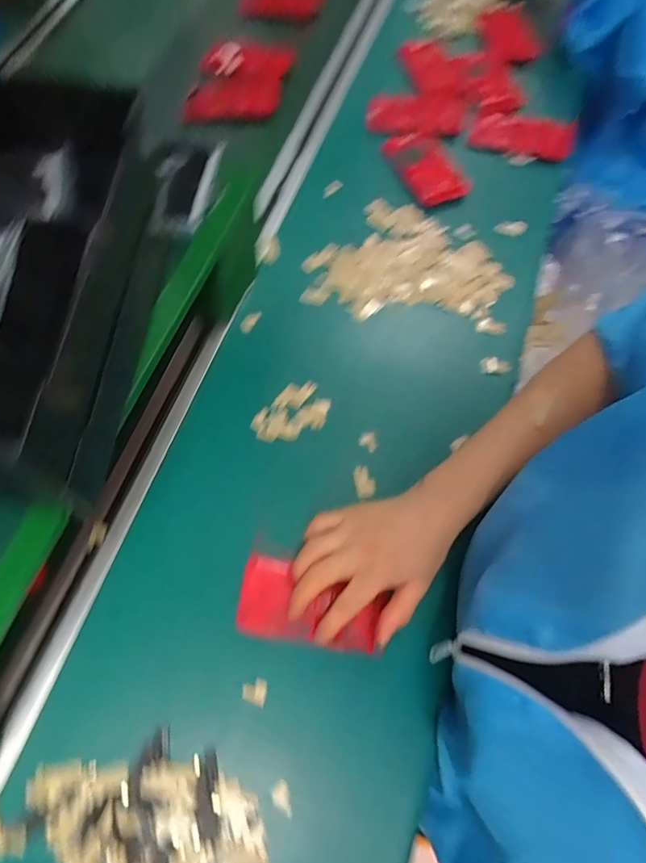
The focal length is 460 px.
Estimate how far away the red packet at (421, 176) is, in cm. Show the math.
Edge pixels: (400, 136), (452, 202)
Physical size ≈ 10.7 cm
Size in the image = √((452 − 400)² + (202 − 136)²) = 84 px
Distance from the camera = focal length × physical size / size in the image = 460 × 10.7 / 84 = 58.6 cm
